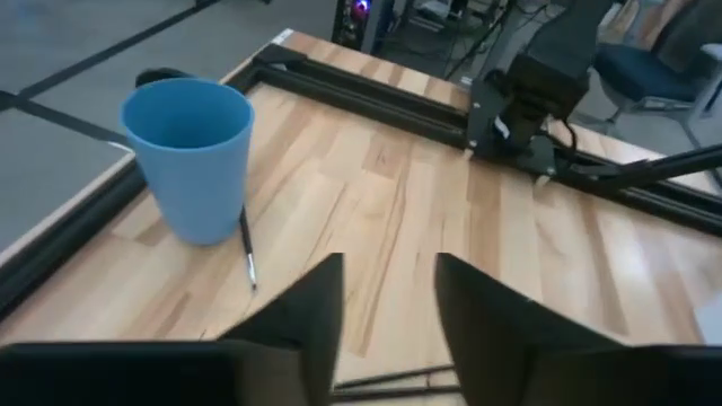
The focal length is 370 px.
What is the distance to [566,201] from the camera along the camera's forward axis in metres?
0.477

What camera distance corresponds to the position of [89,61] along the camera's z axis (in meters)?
1.851

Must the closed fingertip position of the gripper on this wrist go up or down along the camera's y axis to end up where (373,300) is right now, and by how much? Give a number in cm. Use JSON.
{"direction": "down", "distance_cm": 6.4}

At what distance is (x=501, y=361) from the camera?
6.9cm

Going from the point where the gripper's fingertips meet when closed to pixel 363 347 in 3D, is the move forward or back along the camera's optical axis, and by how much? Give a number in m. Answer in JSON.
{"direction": "forward", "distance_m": 0.181}

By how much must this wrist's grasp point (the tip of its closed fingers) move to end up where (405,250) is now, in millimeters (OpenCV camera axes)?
(32, 25, 257)

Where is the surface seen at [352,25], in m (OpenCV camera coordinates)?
(-0.065, -1.091, 2.192)

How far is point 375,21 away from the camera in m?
1.666

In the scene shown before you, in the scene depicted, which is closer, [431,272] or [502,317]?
[502,317]

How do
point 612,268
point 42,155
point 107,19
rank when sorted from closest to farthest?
1. point 612,268
2. point 42,155
3. point 107,19

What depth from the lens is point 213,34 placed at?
229.3cm

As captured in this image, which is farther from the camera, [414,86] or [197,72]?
[197,72]

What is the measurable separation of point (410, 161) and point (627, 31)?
347.1 centimetres

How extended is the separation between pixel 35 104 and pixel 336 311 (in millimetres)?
2095

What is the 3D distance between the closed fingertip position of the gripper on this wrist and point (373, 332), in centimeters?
21.0

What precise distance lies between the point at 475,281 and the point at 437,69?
7.472 ft

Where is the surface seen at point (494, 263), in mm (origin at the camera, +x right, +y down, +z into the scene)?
(136, 59, 379)

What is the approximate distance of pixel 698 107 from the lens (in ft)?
5.706

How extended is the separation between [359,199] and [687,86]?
220.3cm

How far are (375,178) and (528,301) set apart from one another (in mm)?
359

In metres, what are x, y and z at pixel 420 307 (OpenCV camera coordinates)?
(0.051, 0.090, 0.326)

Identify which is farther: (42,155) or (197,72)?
(197,72)

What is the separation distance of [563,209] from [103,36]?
2.502 metres

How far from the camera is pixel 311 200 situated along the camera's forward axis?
0.385m

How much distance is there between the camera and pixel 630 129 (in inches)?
94.97

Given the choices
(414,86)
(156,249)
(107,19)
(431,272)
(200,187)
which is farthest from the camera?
(107,19)

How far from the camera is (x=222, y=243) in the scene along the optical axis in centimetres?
32.9
